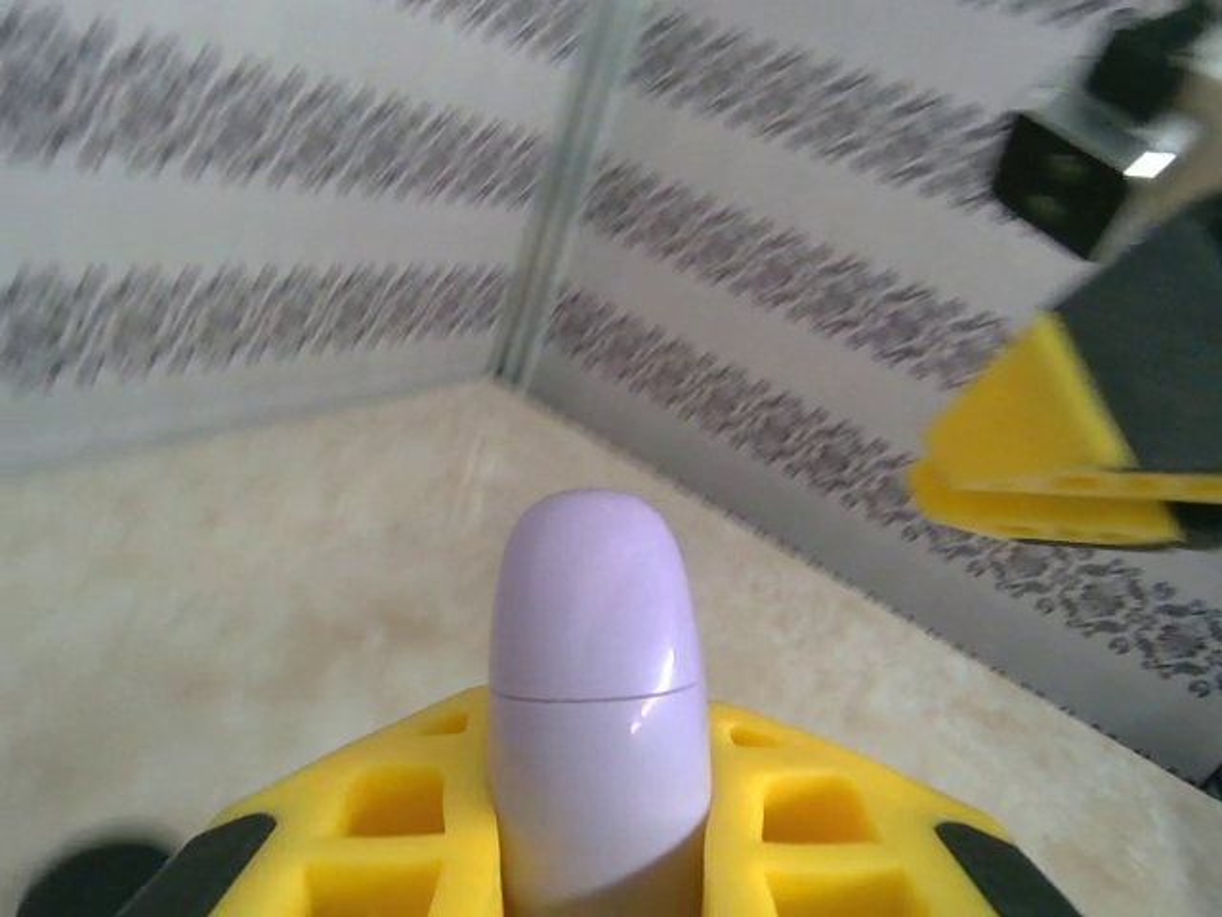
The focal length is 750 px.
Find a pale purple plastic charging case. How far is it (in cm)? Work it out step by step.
Position in the image: (600, 778)
Edges: (488, 704), (704, 702)
Size in the image = √((704 - 488)² + (704 - 702)²) = 216 px
Actual size ≈ 1.9 cm
Distance = focal length · actual size / size in the image = 750 · 1.9 / 216 = 6.6 cm
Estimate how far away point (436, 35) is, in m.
0.56
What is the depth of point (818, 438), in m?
0.69
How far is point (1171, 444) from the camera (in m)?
0.14
